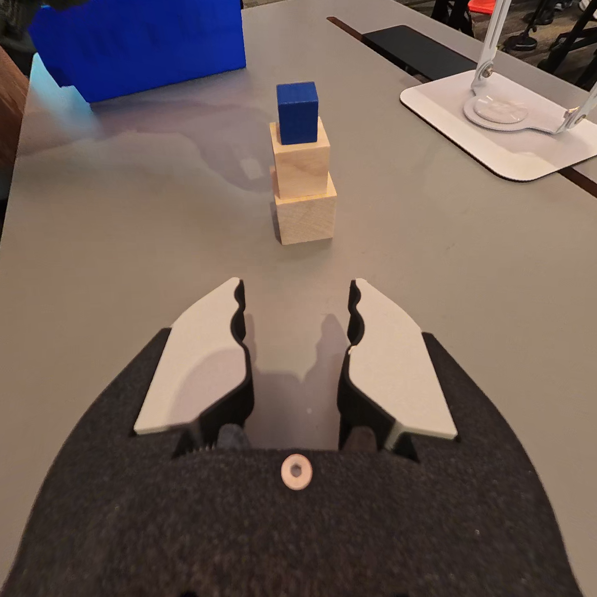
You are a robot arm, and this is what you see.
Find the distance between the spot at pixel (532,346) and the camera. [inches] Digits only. 7.4
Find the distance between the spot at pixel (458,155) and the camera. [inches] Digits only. 11.8
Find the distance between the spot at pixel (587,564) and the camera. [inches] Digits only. 5.2
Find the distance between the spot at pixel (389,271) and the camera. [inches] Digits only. 8.9
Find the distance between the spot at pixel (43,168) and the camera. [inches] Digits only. 12.7
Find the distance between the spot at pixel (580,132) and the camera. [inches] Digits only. 11.9
